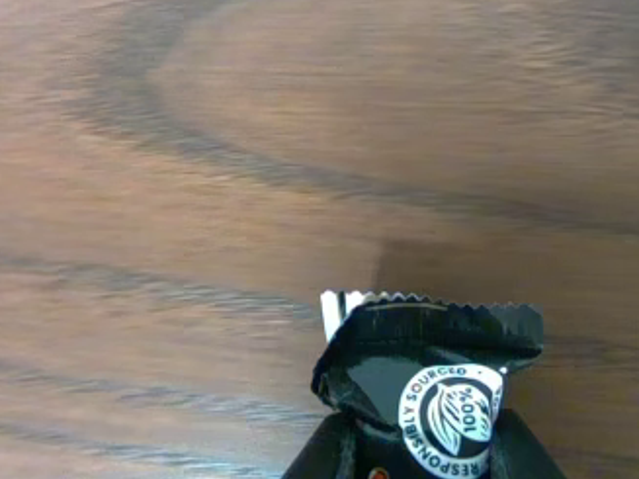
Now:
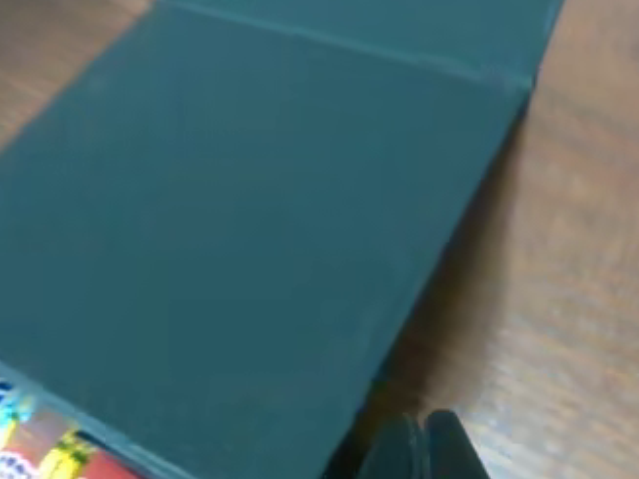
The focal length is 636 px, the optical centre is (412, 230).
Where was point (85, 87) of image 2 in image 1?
out of view
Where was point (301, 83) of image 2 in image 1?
out of view
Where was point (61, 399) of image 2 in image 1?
out of view
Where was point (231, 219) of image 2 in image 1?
out of view
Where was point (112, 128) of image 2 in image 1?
out of view
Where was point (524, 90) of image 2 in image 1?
out of view
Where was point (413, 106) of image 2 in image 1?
out of view
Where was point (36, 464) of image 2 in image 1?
out of view
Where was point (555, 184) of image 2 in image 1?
out of view
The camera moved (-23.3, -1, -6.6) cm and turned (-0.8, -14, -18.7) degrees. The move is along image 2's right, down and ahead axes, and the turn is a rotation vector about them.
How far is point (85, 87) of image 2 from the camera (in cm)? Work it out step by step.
Same point in image 1: out of view, so can't triangulate
Estimated depth ≈ 28.8 cm
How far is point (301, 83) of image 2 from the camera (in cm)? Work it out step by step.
Same point in image 1: out of view, so can't triangulate
Estimated depth ≈ 27.6 cm
